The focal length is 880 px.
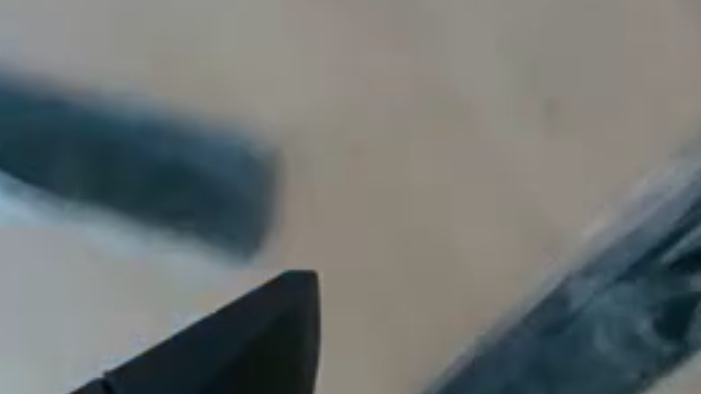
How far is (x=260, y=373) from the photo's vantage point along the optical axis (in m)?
0.086

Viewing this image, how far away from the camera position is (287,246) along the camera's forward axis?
0.207m

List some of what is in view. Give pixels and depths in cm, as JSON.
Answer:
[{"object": "wrapped grey stick", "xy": [669, 300], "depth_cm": 17.5}]

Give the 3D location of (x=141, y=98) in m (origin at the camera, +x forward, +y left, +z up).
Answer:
(0.210, 0.048, 0.023)

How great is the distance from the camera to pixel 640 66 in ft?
0.535

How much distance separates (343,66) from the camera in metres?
0.188

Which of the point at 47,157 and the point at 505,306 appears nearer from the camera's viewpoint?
the point at 505,306

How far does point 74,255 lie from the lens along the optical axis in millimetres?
232

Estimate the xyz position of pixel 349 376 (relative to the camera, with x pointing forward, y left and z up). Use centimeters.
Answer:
(21.1, 0.0, -4.3)

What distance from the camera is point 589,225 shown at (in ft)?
0.580

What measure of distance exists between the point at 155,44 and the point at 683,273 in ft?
0.416

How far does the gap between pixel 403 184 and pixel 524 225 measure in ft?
0.091

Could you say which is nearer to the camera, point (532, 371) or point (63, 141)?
point (532, 371)

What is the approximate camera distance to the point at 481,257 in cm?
18.9

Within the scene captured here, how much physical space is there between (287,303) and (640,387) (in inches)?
4.52

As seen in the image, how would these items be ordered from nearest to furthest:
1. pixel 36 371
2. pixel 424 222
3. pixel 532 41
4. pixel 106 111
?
pixel 532 41 → pixel 424 222 → pixel 106 111 → pixel 36 371

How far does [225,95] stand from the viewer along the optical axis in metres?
0.201

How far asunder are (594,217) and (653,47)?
0.037m
